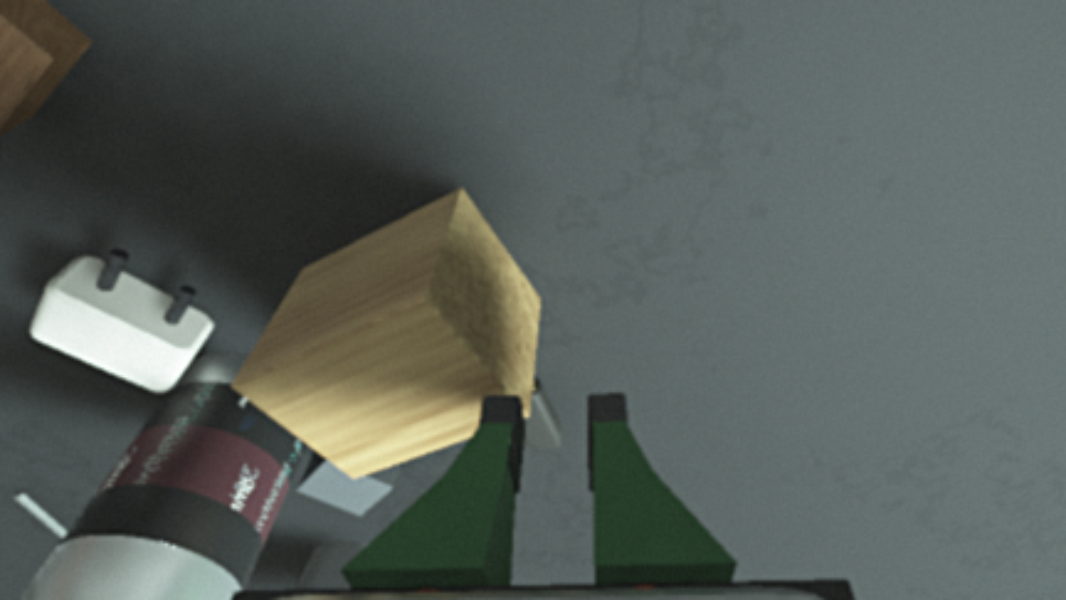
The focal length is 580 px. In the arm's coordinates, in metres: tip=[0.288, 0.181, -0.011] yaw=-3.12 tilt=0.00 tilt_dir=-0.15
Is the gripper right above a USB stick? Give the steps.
USB stick: at (541, 420)
Going straight down, the gripper lands at: (563, 272)
Offset right in the image ≈ -0.010 m
Offset up in the image ≈ -0.062 m
Image right, in the arm's axes = (cos(yaw), sin(yaw)) = (cos(-3.12), sin(-3.12)) = (-1.000, -0.022)
Image up, in the arm's axes = (-sin(yaw), cos(yaw)) = (0.022, -1.000)
Move = offset right × image right + offset up × image up = -0.010 × (-1.000, -0.022) + (-0.062) × (0.022, -1.000) = (0.009, 0.062) m
Goal = tip + move = (0.288, 0.181) + (0.009, 0.062) = (0.297, 0.243) m
Distance to move = √(0.009² + 0.062²) = 0.063 m
Lined up (within 0.02 m)? 0.063 ≥ 0.02, so no
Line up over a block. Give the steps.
Block: at (398, 339)
Going straight down, the gripper lands at: (563, 272)
Offset right in the image ≈ -0.036 m
Offset up in the image ≈ 0.018 m, after correcting for the viewing angle (in raw pixels, the point is below the landing spot)
Image right, in the arm's axes = (cos(yaw), sin(yaw)) = (cos(-3.12), sin(-3.12)) = (-1.000, -0.022)
Image up, in the arm's axes = (-sin(yaw), cos(yaw)) = (0.022, -1.000)
Move = offset right × image right + offset up × image up = -0.036 × (-1.000, -0.022) + 0.018 × (0.022, -1.000) = (0.036, -0.017) m
Goal = tip + move = (0.288, 0.181) + (0.036, -0.017) = (0.324, 0.164) m
Distance to move = √(0.036² + (-0.017)²) = 0.040 m
Lined up before moving (within 0.02 m)? 0.040 ≥ 0.02, so no
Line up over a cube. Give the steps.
Cube: at (344, 487)
Going straight down, the gripper lands at: (563, 272)
Offset right in the image ≈ -0.087 m
Offset up in the image ≈ -0.079 m
Image right, in the arm's axes = (cos(yaw), sin(yaw)) = (cos(-3.12), sin(-3.12)) = (-1.000, -0.022)
Image up, in the arm's axes = (-sin(yaw), cos(yaw)) = (0.022, -1.000)
Move = offset right × image right + offset up × image up = -0.087 × (-1.000, -0.022) + (-0.079) × (0.022, -1.000) = (0.085, 0.081) m
Goal = tip + move = (0.288, 0.181) + (0.085, 0.081) = (0.373, 0.262) m
Distance to move = √(0.085² + 0.081²) = 0.117 m
Lined up before moving (within 0.02 m)? 0.117 ≥ 0.02, so no
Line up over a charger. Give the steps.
Charger: at (122, 322)
Going straight down, the gripper lands at: (563, 272)
Offset right in the image ≈ -0.132 m
Offset up in the image ≈ -0.003 m
Image right, in the arm's axes = (cos(yaw), sin(yaw)) = (cos(-3.12), sin(-3.12)) = (-1.000, -0.022)
Image up, in the arm's axes = (-sin(yaw), cos(yaw)) = (0.022, -1.000)
Move = offset right × image right + offset up × image up = -0.132 × (-1.000, -0.022) + (-0.003) × (0.022, -1.000) = (0.132, 0.006) m
Goal = tip + move = (0.288, 0.181) + (0.132, 0.006) = (0.420, 0.187) m
Distance to move = √(0.132² + 0.006²) = 0.132 m
Lined up before moving (within 0.02 m)? 0.132 ≥ 0.02, so no
